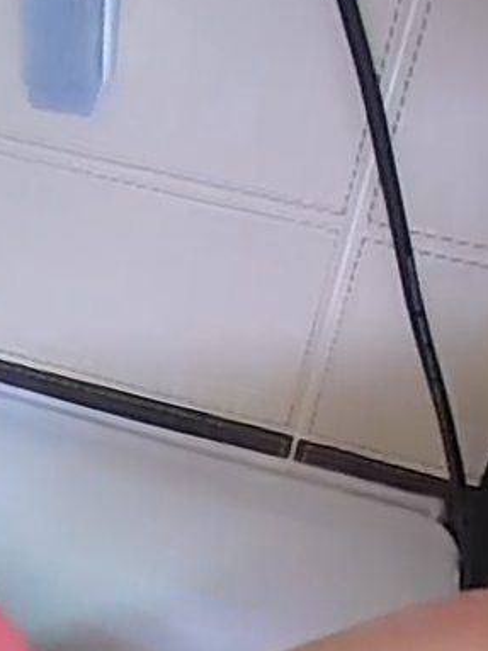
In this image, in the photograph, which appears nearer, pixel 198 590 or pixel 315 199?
pixel 315 199

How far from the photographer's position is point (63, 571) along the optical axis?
0.561 m

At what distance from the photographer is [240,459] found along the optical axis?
621 mm

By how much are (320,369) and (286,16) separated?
20.0cm

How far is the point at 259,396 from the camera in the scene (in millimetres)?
596

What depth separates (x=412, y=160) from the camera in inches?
18.80

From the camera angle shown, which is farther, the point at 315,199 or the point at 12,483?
the point at 12,483

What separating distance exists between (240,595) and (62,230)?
20.7 cm

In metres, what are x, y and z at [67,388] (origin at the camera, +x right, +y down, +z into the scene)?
(-0.102, 0.036, 0.621)

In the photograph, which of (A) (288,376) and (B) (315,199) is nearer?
(B) (315,199)

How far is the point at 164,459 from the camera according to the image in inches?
24.22

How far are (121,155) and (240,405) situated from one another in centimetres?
16.9

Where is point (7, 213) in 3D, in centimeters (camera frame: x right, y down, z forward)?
(-12.0, -5.7, 53.8)

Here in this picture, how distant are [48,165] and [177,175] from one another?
0.210 ft

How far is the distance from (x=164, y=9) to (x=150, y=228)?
0.383ft

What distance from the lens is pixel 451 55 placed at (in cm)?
43.5

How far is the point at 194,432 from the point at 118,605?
10.8cm

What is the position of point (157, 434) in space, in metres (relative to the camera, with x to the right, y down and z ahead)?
(-0.050, 0.062, 0.625)

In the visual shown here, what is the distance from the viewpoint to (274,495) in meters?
0.612

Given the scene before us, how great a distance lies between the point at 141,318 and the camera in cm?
57.4

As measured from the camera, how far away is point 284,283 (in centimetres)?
53.6
